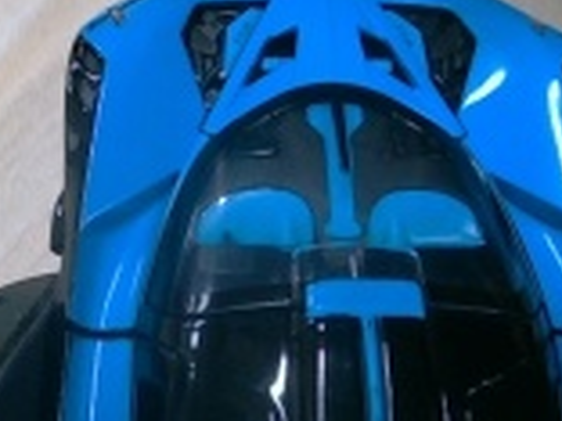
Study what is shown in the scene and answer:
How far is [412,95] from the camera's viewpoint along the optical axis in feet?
0.279

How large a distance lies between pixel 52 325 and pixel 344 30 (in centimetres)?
4.5

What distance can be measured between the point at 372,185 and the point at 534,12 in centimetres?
7.3

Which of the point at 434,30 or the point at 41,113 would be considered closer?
the point at 434,30

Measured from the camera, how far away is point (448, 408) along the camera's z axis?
0.232ft

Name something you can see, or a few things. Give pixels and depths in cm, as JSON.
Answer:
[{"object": "glossy blue-and-black toy car", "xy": [336, 368], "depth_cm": 7.0}]

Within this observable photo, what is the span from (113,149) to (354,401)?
37mm

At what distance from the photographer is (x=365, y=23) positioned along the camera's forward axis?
0.295 feet

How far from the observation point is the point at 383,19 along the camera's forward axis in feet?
0.298

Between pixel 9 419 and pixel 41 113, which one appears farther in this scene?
pixel 41 113

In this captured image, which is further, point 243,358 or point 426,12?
point 426,12

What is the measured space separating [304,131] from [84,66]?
1.04 inches

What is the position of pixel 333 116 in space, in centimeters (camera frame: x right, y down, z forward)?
(0.5, -1.0, 8.5)

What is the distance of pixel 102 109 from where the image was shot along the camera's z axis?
8.6 cm

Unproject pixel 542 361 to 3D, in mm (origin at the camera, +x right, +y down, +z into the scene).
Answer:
(25, 15, 75)

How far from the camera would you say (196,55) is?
0.294 feet

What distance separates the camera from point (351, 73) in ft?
0.281

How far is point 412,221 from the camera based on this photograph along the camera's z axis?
0.262ft
